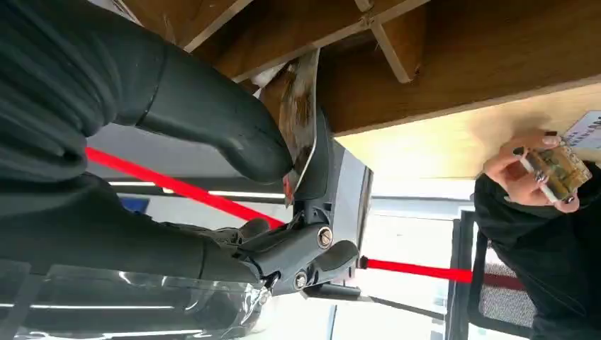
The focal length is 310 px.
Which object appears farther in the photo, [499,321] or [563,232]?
[499,321]

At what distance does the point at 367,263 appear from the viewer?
1583 mm

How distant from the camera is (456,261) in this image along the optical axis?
3.121m

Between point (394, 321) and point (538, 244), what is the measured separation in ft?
10.915

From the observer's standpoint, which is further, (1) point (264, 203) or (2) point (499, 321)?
(1) point (264, 203)

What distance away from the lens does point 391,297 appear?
3.547 m

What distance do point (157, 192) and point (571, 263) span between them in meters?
5.669

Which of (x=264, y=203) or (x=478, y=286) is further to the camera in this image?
(x=264, y=203)

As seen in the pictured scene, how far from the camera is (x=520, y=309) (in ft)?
2.745

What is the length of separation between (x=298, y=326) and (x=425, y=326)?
1355 millimetres

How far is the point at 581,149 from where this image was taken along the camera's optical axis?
0.359m

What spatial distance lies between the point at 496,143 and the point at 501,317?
69.9cm

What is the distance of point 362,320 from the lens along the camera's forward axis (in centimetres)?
360.5

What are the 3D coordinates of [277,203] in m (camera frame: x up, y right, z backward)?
(-0.366, -0.276, -3.590)

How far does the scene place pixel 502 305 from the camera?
2.763 ft

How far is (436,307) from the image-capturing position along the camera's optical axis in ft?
10.597

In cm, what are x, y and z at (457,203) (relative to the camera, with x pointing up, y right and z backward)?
(-33.0, 164.4, -320.9)

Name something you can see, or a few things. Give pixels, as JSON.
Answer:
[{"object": "thin card", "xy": [303, 99]}]
